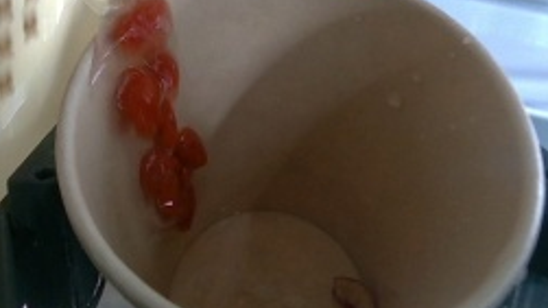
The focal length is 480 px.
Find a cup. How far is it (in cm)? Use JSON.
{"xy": [367, 182], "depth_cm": 11.8}
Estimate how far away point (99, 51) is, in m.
0.078
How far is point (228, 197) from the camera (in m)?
0.145
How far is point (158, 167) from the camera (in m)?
0.101
